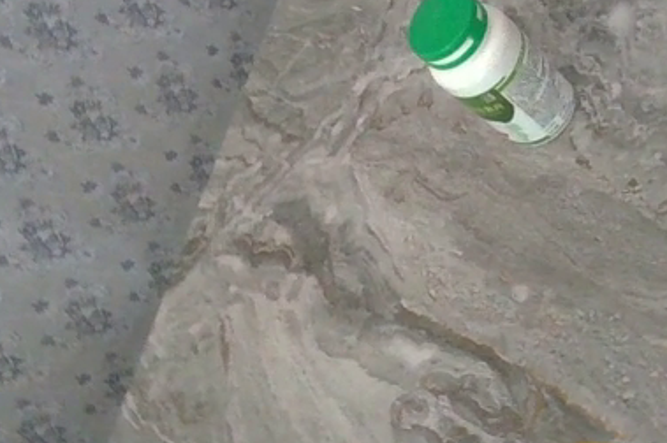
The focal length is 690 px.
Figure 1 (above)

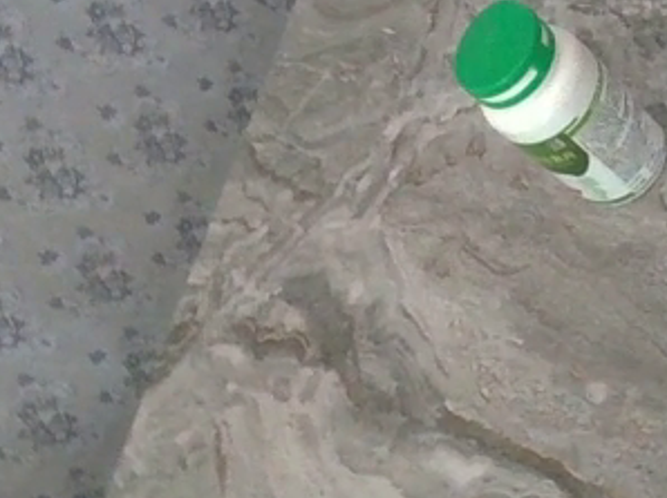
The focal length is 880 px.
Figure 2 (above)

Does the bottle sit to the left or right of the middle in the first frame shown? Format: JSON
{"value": "right"}
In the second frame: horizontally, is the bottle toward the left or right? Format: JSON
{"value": "right"}
